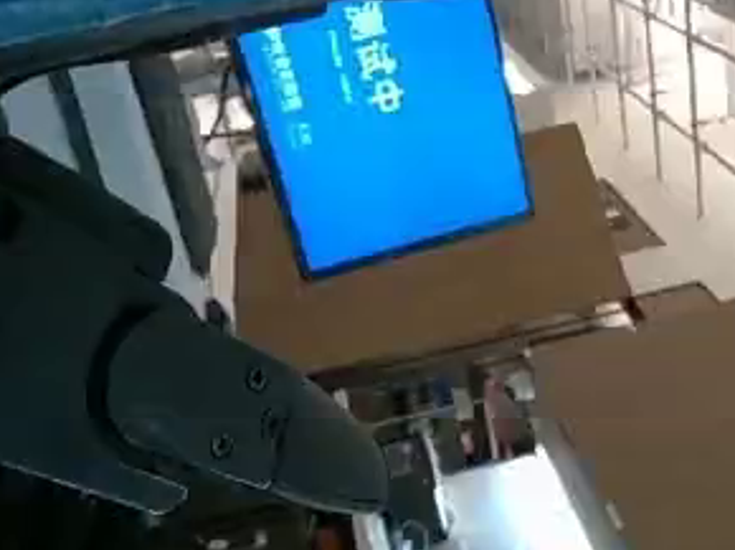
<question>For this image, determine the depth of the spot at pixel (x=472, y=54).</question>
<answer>approx. 135.8 cm</answer>
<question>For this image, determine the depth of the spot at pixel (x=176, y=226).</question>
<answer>approx. 122.8 cm</answer>
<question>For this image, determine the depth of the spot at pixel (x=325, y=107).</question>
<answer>approx. 134.3 cm</answer>
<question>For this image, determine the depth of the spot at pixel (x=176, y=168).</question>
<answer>approx. 121.9 cm</answer>
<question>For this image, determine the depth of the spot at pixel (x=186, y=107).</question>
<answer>approx. 130.8 cm</answer>
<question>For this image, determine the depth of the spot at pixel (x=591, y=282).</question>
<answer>approx. 400.0 cm</answer>
